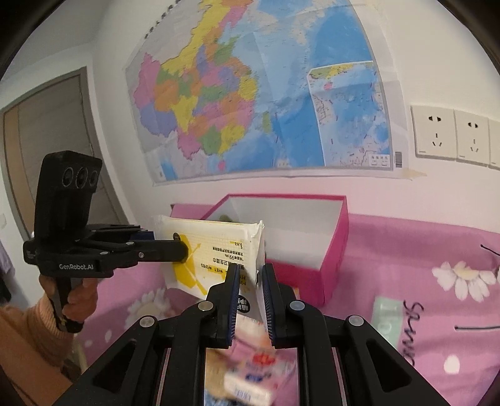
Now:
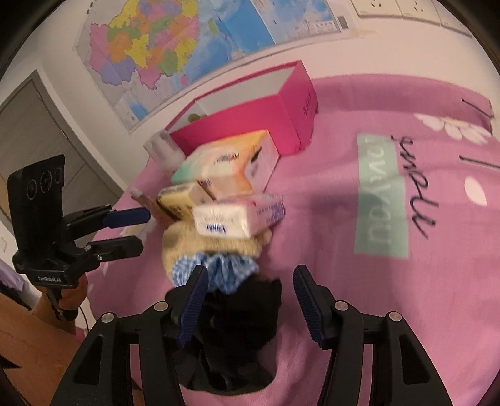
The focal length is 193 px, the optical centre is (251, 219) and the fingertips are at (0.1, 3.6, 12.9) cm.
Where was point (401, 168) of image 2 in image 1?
[400, 343]
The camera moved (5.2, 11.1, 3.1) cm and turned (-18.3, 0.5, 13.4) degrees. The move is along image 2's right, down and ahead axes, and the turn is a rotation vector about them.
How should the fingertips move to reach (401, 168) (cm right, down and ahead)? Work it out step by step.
Same point in image 1: (400, 343)
Lens distortion: too large to triangulate
Depth ≈ 15.6 cm
Right of the camera ≈ 16.1 cm
Down from the camera ≈ -5.6 cm
Offset = (right, down, depth) − fingertips = (16.1, -5.6, 15.6) − (0.1, 3.6, 12.9) = (16.0, -9.2, 2.7) cm
Between the fingers? no
